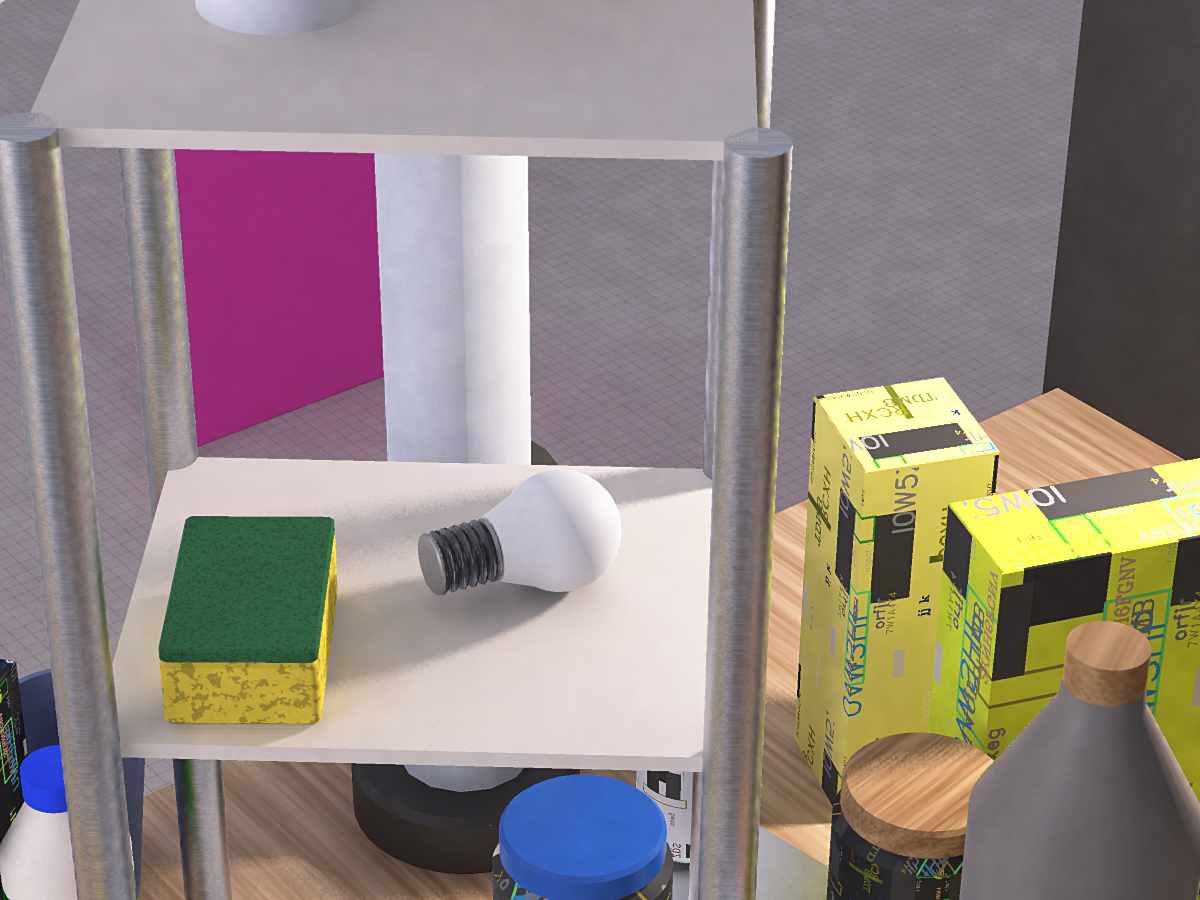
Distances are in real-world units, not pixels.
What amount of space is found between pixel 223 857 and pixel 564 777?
202mm

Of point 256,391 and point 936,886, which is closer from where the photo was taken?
point 936,886

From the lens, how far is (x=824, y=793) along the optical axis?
145.8 centimetres

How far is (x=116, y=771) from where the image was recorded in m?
1.074

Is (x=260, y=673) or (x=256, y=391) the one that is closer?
(x=260, y=673)

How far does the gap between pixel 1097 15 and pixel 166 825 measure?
0.696 metres

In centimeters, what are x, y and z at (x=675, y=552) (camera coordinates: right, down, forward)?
(3.1, 4.2, 118.1)

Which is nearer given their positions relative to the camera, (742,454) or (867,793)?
(742,454)

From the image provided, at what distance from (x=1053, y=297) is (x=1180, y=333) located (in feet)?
0.333

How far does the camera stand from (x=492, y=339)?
1.273m

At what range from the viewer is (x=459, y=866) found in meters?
1.396

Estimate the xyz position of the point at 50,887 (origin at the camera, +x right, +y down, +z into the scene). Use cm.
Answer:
(-23.3, 18.6, 123.8)

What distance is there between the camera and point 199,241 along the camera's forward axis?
3.052 m

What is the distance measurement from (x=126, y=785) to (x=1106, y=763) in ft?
1.624

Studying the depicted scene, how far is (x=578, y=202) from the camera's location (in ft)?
12.046

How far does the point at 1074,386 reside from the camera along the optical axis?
177.9 cm

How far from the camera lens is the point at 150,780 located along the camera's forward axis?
2.692 metres
